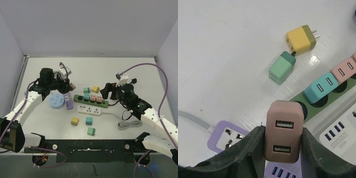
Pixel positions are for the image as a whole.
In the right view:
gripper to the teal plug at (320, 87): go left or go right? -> right
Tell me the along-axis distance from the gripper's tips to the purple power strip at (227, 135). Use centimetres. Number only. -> 5.7
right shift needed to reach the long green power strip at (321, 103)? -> Yes
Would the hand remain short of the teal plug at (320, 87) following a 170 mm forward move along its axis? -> No
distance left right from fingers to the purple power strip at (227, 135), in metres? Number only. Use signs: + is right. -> -0.091
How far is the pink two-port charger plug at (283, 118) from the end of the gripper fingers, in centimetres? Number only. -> 3.1
